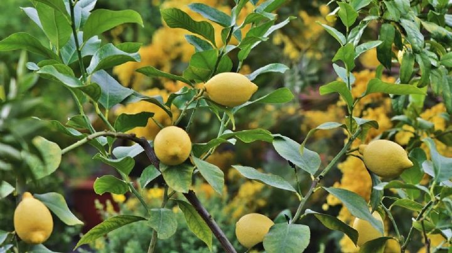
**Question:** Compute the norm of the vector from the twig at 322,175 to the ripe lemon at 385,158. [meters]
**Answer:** 0.12 metres.

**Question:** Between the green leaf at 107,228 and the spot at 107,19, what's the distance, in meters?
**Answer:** 0.31 metres.

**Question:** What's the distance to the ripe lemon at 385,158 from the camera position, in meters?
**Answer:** 1.58 metres.

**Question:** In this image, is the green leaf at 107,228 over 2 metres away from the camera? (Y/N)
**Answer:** N.

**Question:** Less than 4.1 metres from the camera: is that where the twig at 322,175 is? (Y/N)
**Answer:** Y.

